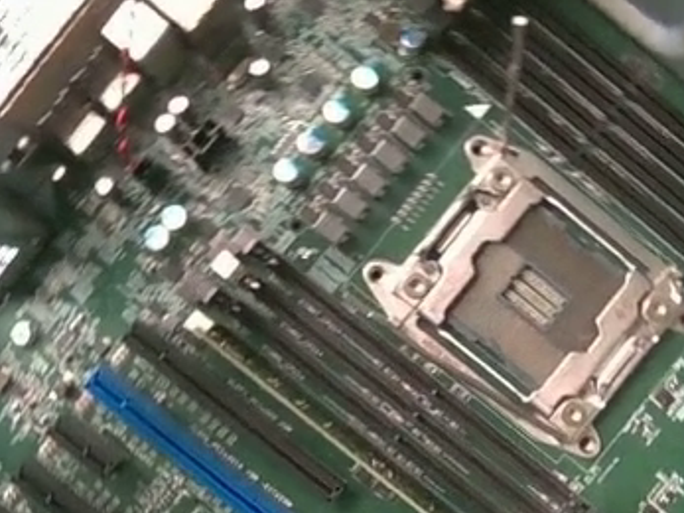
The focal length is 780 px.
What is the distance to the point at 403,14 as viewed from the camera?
27.8 centimetres

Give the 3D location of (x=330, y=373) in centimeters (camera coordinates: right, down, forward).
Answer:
(-0.4, 4.0, 26.5)

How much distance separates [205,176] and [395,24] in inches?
3.30

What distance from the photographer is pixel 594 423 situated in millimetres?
261

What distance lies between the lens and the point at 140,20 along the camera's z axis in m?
0.25

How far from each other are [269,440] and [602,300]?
0.12 meters

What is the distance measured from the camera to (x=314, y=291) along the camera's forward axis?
0.27m

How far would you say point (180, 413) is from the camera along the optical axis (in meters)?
0.27

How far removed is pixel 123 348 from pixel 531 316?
14.2cm

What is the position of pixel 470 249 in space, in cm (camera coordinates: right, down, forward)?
(4.4, -0.2, 26.3)

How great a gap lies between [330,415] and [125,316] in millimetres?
79

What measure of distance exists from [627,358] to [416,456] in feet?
0.26

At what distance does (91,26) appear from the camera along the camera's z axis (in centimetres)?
25.4

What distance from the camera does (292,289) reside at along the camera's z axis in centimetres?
27.0

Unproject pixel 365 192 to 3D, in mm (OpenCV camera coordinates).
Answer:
(8, -21, 268)

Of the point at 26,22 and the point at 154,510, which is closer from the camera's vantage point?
the point at 154,510

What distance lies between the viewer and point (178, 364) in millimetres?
263

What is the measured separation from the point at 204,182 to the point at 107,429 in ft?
0.30

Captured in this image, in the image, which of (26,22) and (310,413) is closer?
(310,413)

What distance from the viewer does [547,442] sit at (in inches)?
10.29
